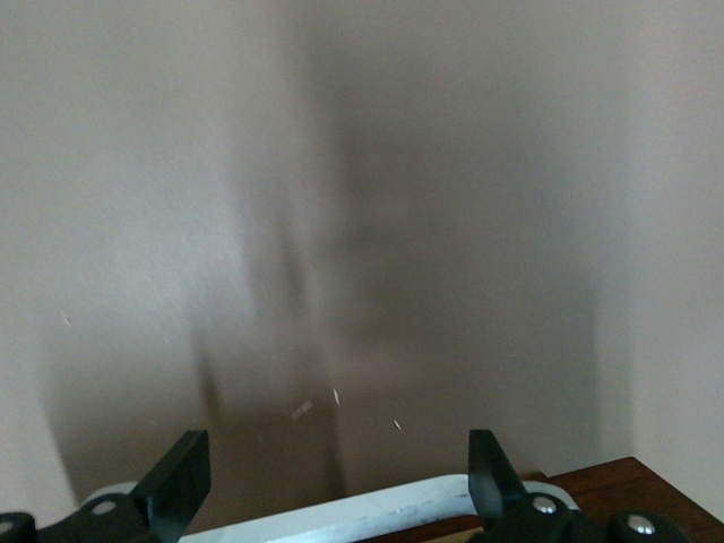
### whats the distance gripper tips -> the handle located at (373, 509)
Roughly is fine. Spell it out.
Four centimetres

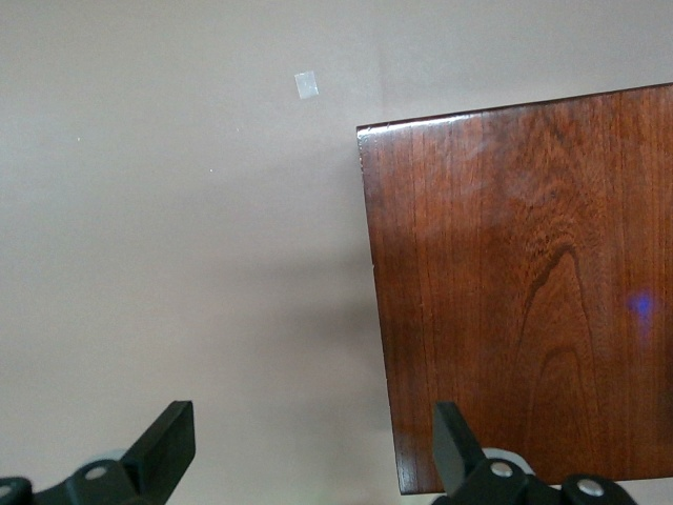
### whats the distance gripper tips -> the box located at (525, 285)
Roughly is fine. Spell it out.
Twenty-four centimetres

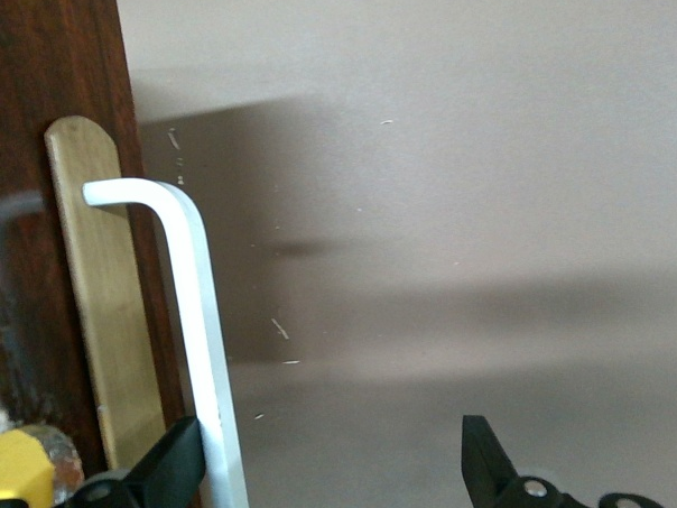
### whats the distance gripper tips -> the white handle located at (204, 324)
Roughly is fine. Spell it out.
Six centimetres

